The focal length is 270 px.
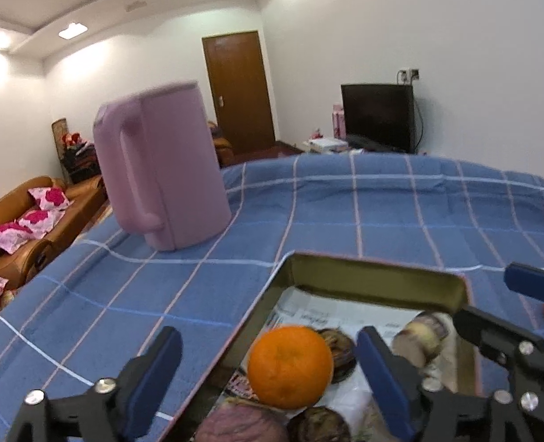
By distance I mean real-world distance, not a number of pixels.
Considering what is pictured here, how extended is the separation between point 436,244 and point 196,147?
0.315 meters

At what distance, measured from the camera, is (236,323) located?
0.215 m

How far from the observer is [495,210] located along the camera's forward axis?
30.7cm

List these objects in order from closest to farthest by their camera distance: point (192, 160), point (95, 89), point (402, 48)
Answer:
point (192, 160) < point (402, 48) < point (95, 89)

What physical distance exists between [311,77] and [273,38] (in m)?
1.323

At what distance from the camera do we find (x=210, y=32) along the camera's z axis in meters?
3.401

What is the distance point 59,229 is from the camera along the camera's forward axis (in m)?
1.747

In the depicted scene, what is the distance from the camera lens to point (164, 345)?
0.086 m

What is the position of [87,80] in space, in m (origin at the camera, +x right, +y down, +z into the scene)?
(-2.781, -2.309, 3.069)

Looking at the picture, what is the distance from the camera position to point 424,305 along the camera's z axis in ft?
0.633

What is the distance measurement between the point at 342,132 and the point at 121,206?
7.277 feet

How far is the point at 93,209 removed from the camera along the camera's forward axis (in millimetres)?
2428

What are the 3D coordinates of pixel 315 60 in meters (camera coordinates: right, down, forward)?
(0.453, -1.727, 2.502)

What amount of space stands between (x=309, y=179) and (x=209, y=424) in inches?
14.05

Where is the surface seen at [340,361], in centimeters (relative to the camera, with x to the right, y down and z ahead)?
(4.4, 8.7, 15.0)

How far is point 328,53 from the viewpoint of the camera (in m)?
2.210

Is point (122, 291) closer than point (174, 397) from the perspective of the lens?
No

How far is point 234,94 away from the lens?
3920 mm

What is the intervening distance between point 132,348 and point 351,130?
2.130 m

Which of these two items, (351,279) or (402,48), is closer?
(351,279)

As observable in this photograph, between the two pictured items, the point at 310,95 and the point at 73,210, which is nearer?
the point at 73,210

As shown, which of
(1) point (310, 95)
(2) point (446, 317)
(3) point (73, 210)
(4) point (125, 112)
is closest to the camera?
(2) point (446, 317)

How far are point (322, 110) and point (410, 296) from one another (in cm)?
286.6
